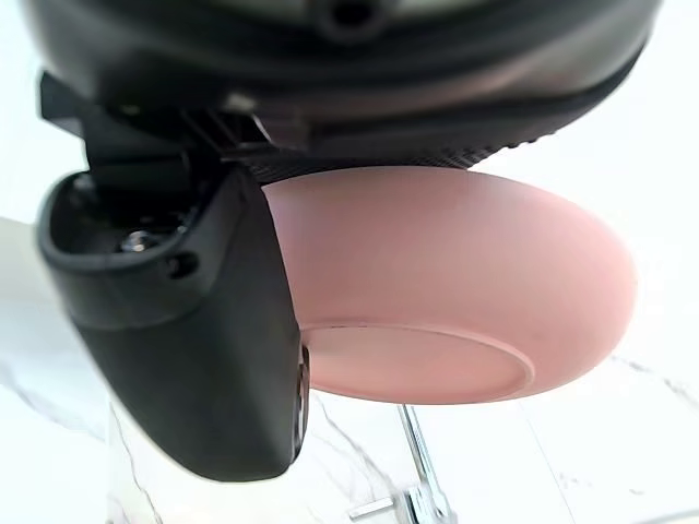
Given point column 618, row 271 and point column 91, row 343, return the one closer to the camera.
point column 91, row 343
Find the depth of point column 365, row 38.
approx. 4.5 centimetres
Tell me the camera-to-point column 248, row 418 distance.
approx. 6.4 centimetres
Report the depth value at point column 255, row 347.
approx. 6.2 centimetres
